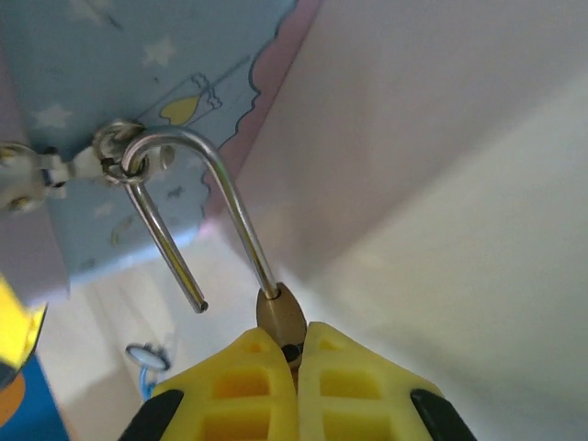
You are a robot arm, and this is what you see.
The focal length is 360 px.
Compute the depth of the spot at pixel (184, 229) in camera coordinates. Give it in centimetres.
The depth is 13.2 cm.
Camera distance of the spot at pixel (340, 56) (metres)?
Estimated at 0.078 m.
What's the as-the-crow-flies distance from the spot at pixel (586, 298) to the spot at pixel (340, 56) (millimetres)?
Around 64 mm, point to point.
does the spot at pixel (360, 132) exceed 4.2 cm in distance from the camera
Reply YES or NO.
YES
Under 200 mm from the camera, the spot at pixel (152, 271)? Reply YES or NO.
NO
